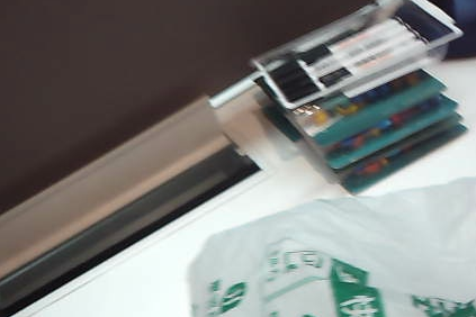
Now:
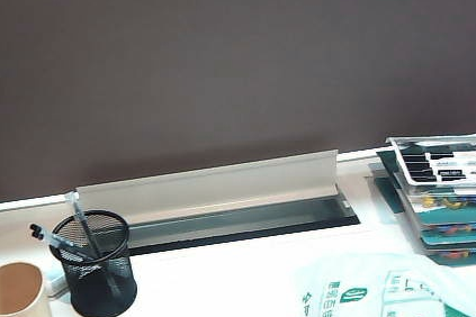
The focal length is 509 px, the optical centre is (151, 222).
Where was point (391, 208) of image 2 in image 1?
[288, 138]
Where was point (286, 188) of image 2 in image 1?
[172, 159]
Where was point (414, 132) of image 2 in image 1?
[287, 40]
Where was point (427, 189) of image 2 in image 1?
[313, 105]
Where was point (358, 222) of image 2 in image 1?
[257, 168]
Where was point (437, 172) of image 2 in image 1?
[318, 80]
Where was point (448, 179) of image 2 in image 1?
[332, 84]
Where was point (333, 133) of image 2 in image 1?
[198, 77]
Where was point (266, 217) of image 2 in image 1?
[159, 202]
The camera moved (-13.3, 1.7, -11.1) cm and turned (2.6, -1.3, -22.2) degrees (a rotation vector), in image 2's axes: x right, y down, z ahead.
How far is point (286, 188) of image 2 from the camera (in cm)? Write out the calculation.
Match in image 1: (172, 159)
Lens distortion: small
Corrected for the turn = (172, 159) rotated by (-2.6, 1.3, 22.2) degrees = (201, 196)
Parallax in x = 201 - 286 = -85 px
Pixels from centre = 201 - 151 = 50 px
Depth = (focal length × move right - pixels from centre × move ahead) / parallax = (509 × (-13.3) - 50 × (-11.1)) / (-85) = (-6769.7 - (-555)) / (-85) = -6214.7 / (-85) = 73.1 cm
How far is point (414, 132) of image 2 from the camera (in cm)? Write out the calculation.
Match in image 1: (287, 40)
Lens distortion: small
Corrected for the turn = (287, 40) rotated by (-2.6, 1.3, 22.2) degrees = (352, 130)
Parallax in x = 352 - 414 = -62 px
Pixels from centre = 352 - 151 = 201 px
Depth = (focal length × move right - pixels from centre × move ahead) / parallax = (509 × (-13.3) - 201 × (-11.1)) / (-62) = (-6769.7 - (-2231.1)) / (-62) = -4538.6 / (-62) = 73.2 cm
